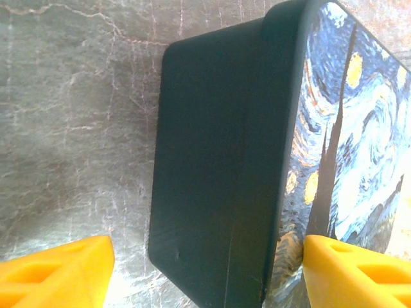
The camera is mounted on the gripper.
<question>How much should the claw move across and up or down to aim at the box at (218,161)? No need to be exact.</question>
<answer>Move the gripper 0 cm right and 3 cm up.</answer>
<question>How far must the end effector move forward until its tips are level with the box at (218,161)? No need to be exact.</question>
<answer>Approx. 1 cm.</answer>
